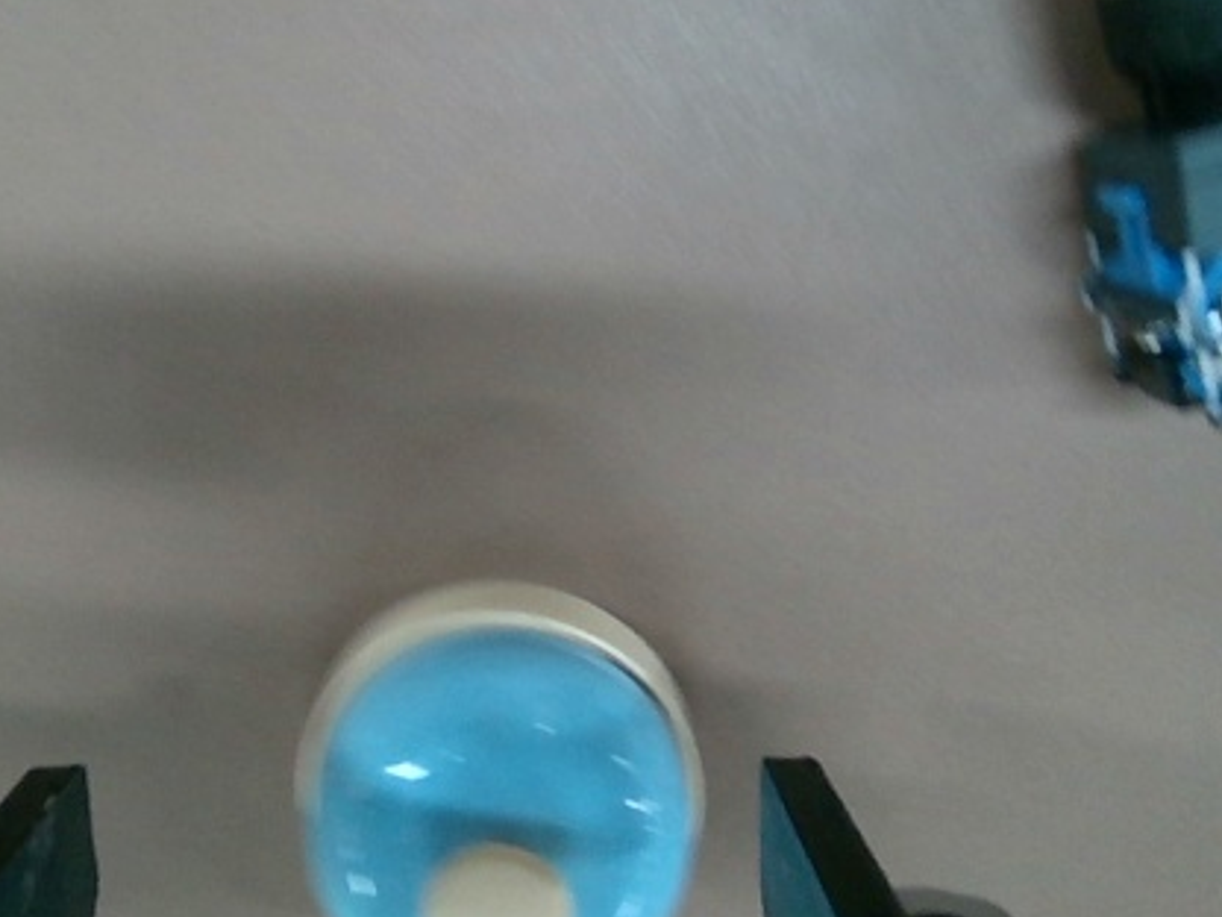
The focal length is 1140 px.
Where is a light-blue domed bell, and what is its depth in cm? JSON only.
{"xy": [494, 836], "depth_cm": 15.8}
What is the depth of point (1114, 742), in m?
0.188
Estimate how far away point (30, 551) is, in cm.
19.0
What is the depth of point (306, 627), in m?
0.191
